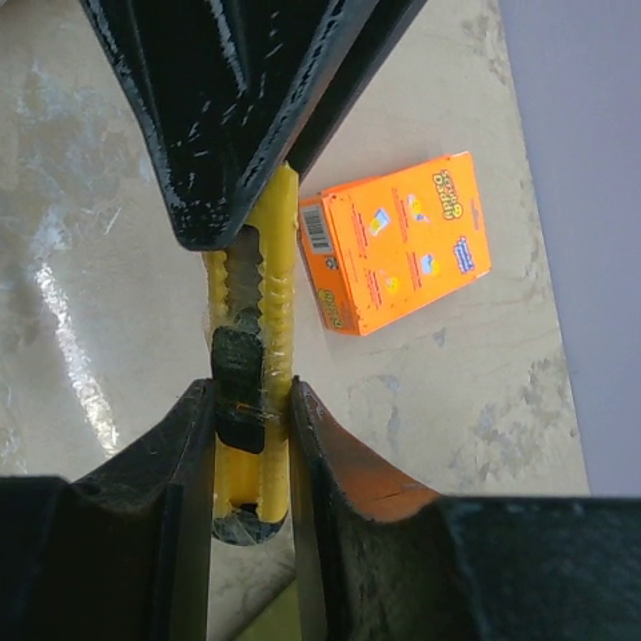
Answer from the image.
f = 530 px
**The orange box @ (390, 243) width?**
Around 4.0in, I'd say.

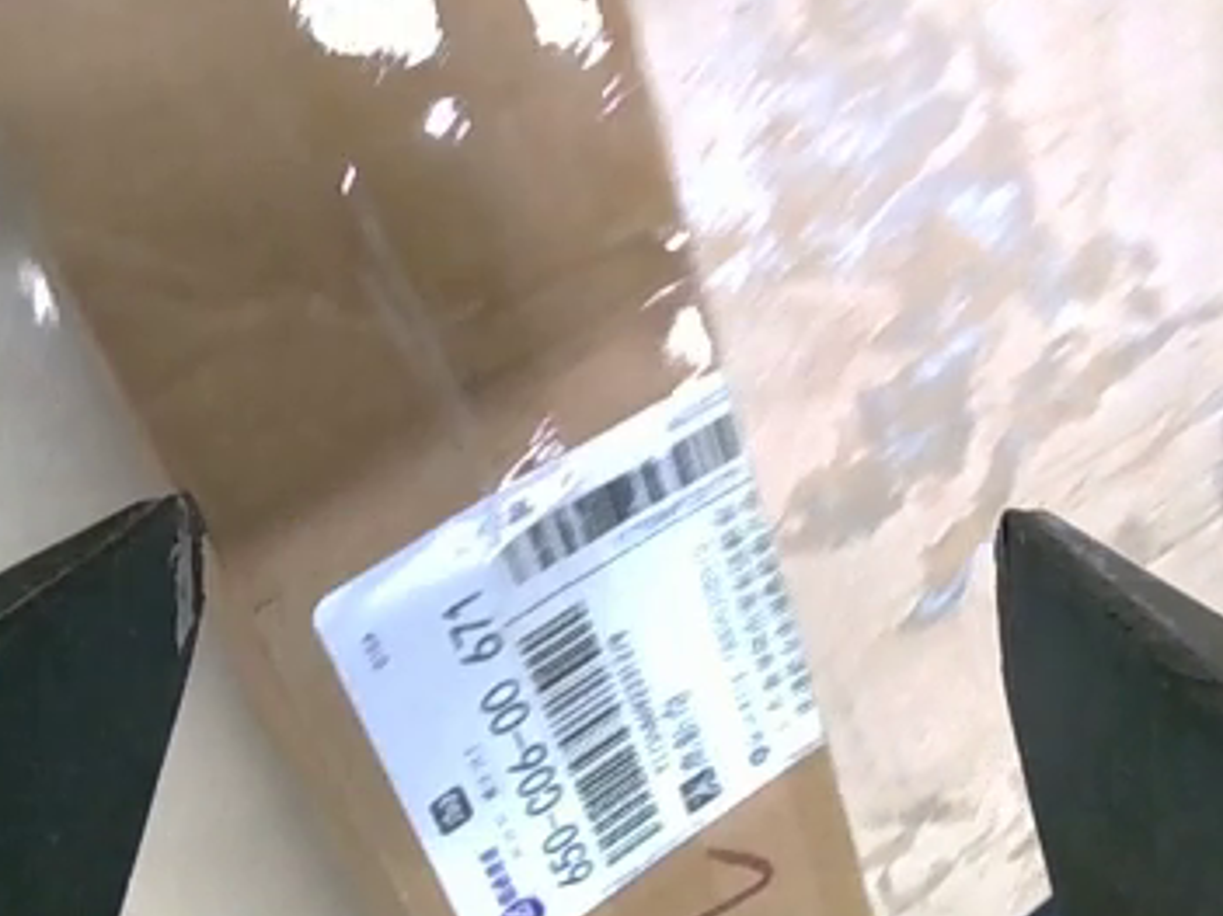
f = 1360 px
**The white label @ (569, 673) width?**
Around 2.5in, I'd say.

